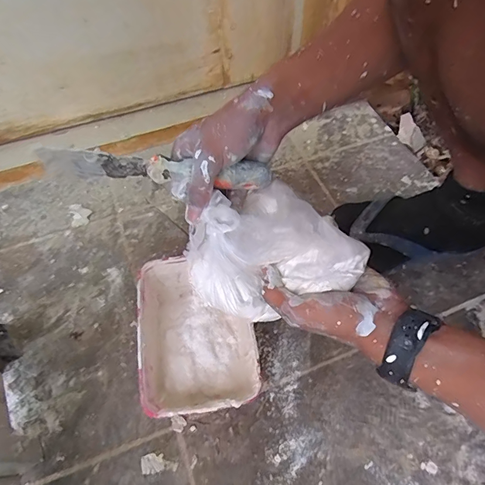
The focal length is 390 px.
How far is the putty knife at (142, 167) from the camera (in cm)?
35.9
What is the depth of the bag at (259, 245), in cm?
34.8
